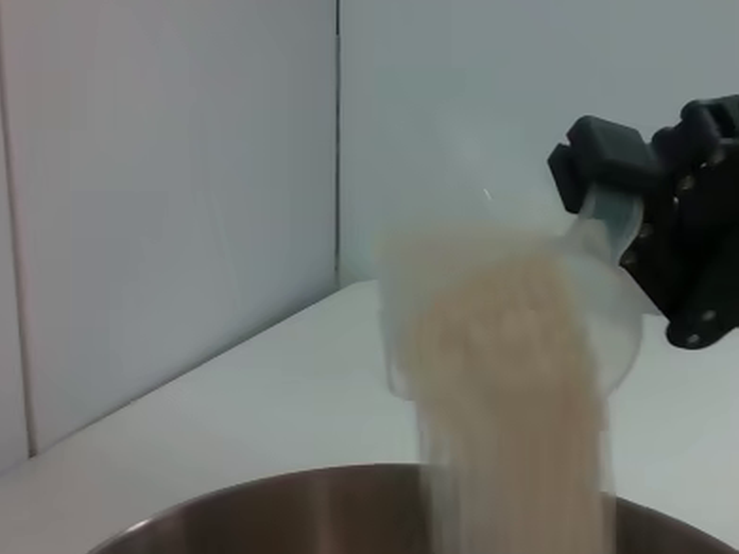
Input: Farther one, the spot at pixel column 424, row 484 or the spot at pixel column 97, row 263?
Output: the spot at pixel column 97, row 263
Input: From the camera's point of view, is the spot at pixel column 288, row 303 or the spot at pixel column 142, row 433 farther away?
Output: the spot at pixel column 288, row 303
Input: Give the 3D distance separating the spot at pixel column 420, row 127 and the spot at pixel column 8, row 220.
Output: 425mm
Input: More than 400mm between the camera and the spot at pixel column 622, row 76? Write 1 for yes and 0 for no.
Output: 1
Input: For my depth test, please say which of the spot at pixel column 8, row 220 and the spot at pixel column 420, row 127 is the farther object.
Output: the spot at pixel column 420, row 127
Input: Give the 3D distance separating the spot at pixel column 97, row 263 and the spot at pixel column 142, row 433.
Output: 101mm
